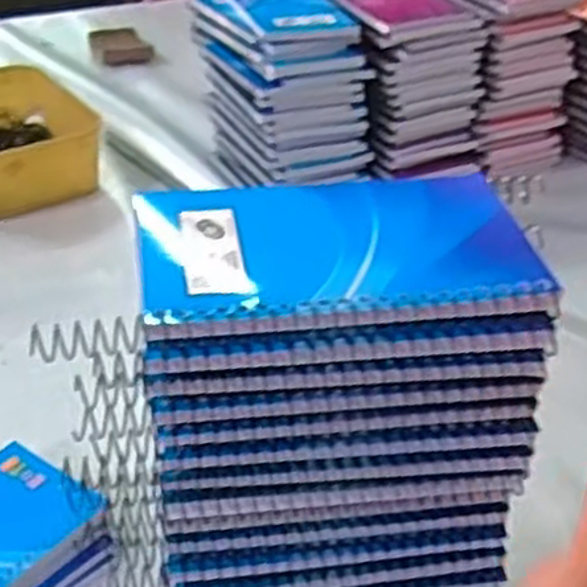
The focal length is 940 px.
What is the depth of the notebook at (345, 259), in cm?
31.6
